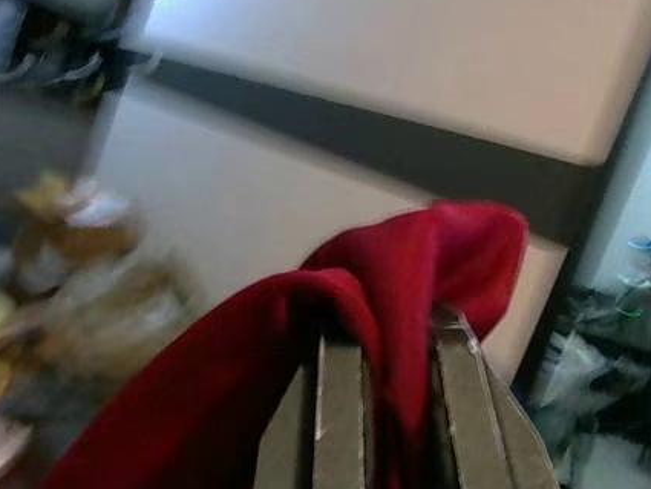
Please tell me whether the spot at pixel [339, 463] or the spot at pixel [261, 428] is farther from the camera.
The spot at pixel [261, 428]
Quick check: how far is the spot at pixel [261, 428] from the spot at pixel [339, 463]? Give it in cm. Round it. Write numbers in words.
Three centimetres
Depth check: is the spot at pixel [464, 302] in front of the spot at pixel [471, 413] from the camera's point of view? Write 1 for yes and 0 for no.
0
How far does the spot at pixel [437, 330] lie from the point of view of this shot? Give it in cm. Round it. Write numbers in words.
Eight centimetres
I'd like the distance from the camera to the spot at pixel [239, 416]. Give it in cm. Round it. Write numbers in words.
Nine centimetres
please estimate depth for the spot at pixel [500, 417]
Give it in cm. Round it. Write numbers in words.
Seven centimetres
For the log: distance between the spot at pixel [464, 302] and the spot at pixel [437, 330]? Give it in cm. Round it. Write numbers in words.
Two centimetres
